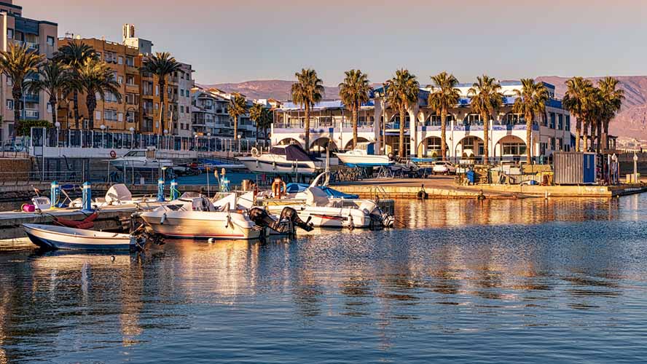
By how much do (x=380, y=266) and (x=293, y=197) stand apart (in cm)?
2065

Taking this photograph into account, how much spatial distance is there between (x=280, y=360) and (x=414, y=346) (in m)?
3.70

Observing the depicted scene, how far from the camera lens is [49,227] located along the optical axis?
4078 cm

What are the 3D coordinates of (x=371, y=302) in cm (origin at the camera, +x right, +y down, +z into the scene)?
(160, 399, 2784)

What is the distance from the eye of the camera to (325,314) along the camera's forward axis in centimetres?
2597

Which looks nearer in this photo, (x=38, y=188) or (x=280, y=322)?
(x=280, y=322)

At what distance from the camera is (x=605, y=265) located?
37.8m

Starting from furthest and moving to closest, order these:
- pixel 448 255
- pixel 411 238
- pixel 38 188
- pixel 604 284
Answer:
pixel 38 188 → pixel 411 238 → pixel 448 255 → pixel 604 284

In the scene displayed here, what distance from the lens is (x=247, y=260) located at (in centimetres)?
3856

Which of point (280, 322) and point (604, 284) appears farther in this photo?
point (604, 284)

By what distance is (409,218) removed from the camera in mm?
63750

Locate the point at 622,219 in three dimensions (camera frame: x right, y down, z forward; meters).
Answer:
(22.72, 2.85, 63.88)

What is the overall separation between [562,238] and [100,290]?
30051 mm

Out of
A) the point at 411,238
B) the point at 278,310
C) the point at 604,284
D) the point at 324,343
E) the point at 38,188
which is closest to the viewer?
the point at 324,343

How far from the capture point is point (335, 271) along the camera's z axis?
35375mm

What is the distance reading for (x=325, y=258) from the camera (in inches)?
1575

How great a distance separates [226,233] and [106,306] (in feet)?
62.5

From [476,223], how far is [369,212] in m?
9.72

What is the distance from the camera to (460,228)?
185 ft

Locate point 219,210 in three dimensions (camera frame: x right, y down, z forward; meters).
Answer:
(-5.99, 1.62, 48.53)

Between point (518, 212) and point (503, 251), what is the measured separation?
27509mm

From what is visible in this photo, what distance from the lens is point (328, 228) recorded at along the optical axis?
53844 mm

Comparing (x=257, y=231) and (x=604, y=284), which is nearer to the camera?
(x=604, y=284)
